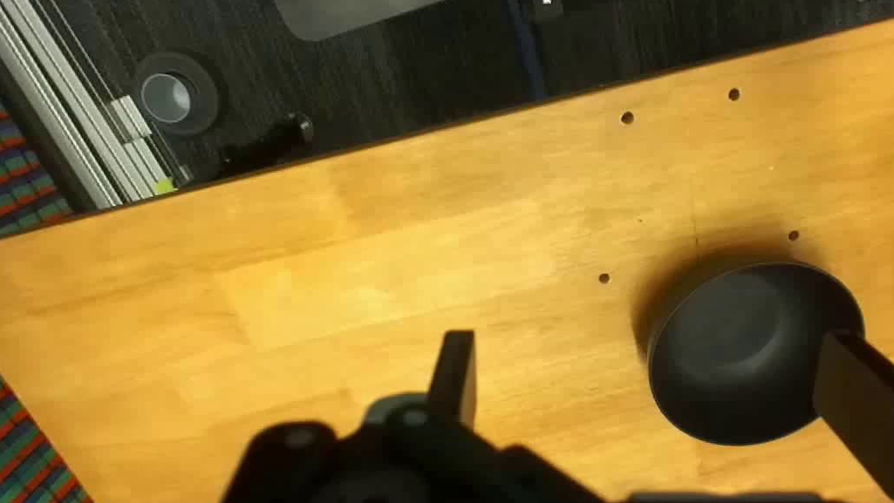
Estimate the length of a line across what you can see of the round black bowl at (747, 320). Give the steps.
Physical size: about 15.6 cm
Edge pixels: (756, 264), (756, 443)
Size in pixels = 443 - 264 = 179 px
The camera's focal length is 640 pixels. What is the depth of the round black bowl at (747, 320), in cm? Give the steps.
Distance = focal length * physical size / size in pixels = 640 * 15.6 / 179 = 55.8 cm
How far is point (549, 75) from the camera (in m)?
1.214
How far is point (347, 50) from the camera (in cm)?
117.6
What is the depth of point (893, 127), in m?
0.492
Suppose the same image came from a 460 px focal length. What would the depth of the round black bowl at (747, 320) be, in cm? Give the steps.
Distance = focal length * physical size / size in pixels = 460 * 15.6 / 179 = 40.1 cm
